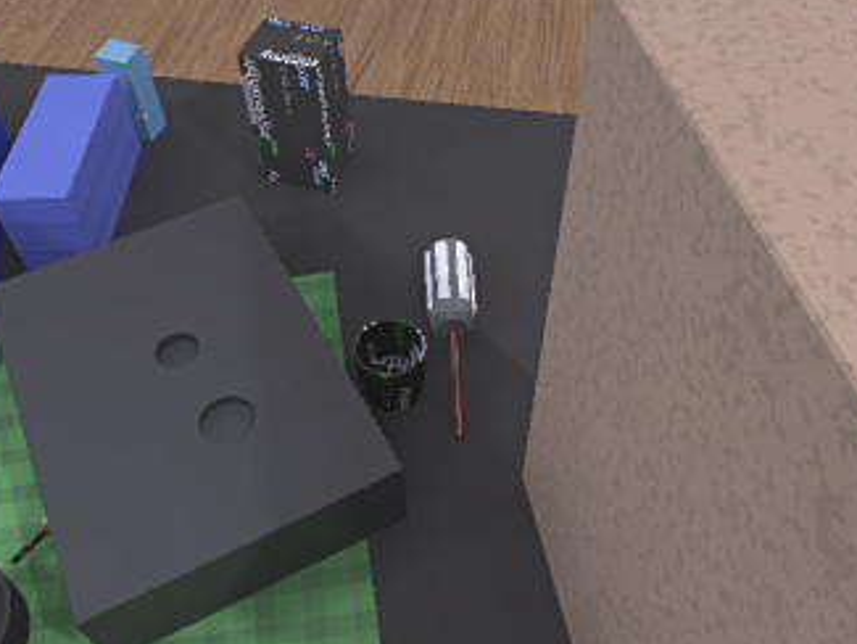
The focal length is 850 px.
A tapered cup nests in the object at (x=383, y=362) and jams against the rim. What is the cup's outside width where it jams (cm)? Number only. 2.8
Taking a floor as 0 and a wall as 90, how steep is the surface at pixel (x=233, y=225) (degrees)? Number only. 0
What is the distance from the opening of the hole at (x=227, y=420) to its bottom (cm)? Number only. 0.5
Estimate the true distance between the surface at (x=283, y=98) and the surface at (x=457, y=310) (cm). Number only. 14.1
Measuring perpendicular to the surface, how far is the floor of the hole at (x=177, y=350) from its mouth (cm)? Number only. 0.5
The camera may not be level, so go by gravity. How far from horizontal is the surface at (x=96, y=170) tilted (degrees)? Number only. 90
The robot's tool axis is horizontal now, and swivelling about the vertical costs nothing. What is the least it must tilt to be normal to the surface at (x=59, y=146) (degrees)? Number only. 90
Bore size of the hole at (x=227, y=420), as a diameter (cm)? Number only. 2.2
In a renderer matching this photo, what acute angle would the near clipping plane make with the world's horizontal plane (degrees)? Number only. 39
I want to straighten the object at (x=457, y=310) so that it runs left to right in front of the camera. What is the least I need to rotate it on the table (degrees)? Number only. 88
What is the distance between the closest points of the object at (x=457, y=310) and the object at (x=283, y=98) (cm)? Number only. 7.6
